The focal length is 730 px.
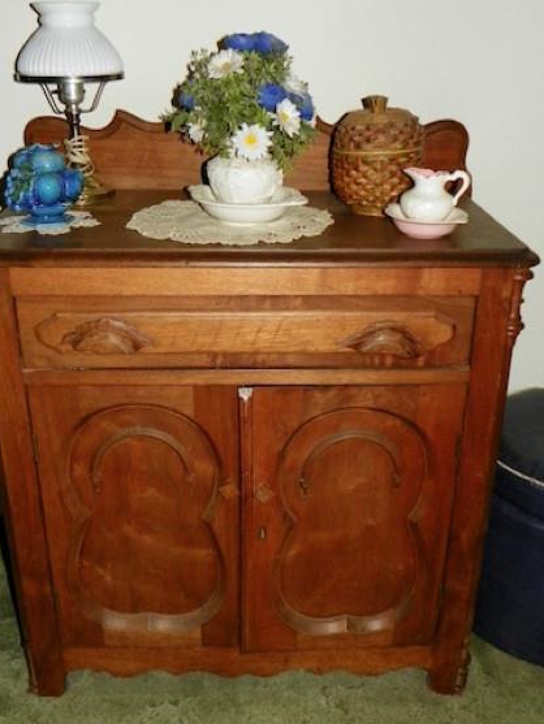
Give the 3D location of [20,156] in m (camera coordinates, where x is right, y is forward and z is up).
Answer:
(-0.48, 1.40, 0.39)

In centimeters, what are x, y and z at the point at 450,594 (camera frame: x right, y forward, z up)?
(38, 157, -50)

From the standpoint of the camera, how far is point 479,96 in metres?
1.74

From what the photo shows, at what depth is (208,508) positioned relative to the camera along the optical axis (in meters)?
1.47

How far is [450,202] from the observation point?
1.36 meters

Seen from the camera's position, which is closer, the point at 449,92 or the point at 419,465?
the point at 419,465

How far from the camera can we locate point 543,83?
5.68ft

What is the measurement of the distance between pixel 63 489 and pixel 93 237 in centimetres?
50

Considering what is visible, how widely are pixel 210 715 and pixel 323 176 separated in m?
1.26

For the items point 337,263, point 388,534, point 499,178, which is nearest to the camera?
point 337,263

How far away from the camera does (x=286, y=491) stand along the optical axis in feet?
4.80

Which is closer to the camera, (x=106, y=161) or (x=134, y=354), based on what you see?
(x=134, y=354)

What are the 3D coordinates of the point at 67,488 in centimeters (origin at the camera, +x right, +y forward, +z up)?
(-41, 145, -25)

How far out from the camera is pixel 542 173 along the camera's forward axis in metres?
1.82

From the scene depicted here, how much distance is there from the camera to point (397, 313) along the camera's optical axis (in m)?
1.32

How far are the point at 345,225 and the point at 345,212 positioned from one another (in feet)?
0.37

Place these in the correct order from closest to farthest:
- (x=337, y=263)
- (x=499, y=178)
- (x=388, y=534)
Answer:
(x=337, y=263) < (x=388, y=534) < (x=499, y=178)

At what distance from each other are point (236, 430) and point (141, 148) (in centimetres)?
72

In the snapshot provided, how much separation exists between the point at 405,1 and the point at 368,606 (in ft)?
4.41

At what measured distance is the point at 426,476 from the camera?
1.46 metres

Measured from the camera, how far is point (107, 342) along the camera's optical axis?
4.31 feet

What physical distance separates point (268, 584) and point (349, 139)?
94 cm
